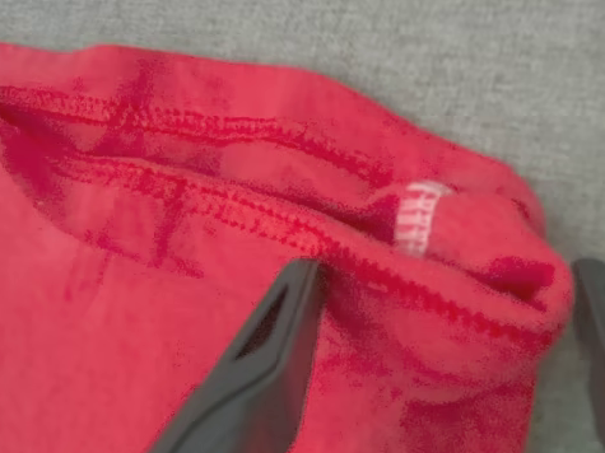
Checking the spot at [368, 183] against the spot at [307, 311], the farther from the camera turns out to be the spot at [368, 183].
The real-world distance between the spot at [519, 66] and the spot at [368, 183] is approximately 37 millimetres.
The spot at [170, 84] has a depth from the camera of 148 millimetres.
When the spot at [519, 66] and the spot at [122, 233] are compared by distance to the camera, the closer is the spot at [519, 66].
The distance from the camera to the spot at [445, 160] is 116 millimetres.
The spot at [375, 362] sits 112 millimetres from the camera.
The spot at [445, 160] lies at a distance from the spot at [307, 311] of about 41 millimetres.
